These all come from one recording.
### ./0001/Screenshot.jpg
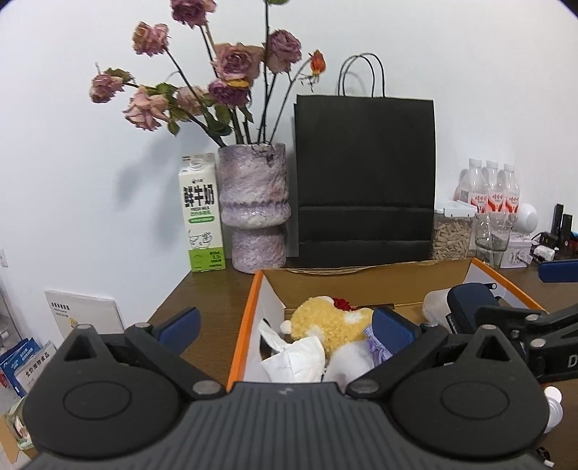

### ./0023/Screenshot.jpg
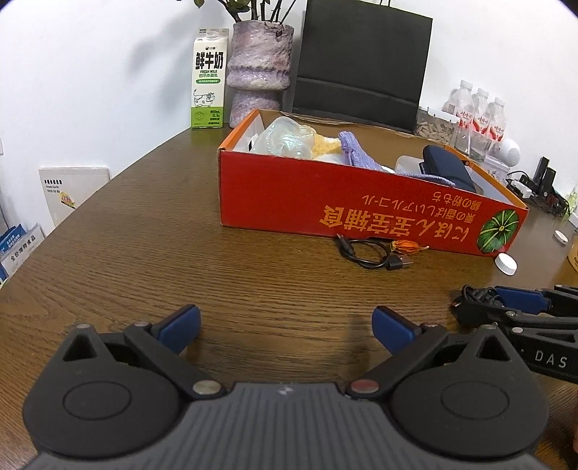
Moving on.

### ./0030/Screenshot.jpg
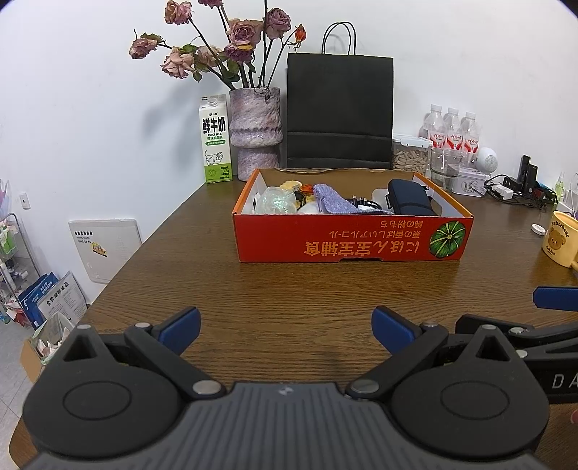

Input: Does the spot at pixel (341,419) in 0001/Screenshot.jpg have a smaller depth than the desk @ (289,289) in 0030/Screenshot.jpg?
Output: yes
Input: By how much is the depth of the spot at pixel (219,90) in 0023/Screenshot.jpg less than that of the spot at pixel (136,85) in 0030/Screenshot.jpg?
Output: 161 mm
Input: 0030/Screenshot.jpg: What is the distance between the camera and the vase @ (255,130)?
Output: 608 mm
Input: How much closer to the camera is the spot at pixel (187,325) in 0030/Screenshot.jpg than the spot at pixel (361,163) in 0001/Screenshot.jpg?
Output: 325 mm
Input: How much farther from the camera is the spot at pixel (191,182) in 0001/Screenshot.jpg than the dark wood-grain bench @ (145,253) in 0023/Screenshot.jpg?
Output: 287 mm
